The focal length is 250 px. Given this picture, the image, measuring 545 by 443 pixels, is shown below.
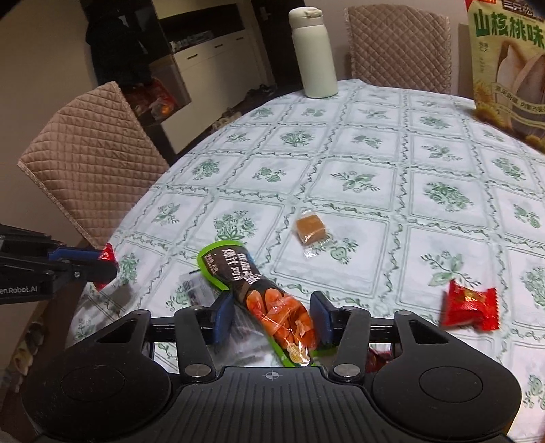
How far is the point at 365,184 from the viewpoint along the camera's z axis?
0.801ft

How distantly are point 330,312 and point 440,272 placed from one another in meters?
0.126

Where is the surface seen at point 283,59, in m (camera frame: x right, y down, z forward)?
(0.147, -2.073, 2.491)

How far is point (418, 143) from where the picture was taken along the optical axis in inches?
10.73

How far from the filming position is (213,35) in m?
1.955

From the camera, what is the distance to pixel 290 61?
2463mm

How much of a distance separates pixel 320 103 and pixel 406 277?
1.170 ft

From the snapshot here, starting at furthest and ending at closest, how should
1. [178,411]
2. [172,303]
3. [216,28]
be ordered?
[216,28] → [172,303] → [178,411]

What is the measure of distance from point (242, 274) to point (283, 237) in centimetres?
8.4

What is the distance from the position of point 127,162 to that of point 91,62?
59.22 inches

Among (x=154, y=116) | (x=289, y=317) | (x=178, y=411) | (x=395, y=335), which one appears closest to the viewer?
(x=178, y=411)

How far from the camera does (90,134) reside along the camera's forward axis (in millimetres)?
622

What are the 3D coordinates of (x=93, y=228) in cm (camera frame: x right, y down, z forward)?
(-57.7, -2.4, 68.1)

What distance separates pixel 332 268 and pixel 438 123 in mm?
298

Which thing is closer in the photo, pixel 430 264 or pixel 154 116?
pixel 430 264

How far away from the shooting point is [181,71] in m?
1.714

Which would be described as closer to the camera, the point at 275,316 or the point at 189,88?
the point at 275,316

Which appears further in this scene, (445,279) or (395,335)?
(445,279)

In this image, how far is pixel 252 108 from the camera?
2413mm

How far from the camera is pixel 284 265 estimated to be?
0.206 m

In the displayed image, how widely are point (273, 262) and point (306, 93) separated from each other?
0.387 metres

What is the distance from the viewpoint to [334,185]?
254mm

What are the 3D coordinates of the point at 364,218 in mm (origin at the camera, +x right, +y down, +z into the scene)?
(82, -15, 216)
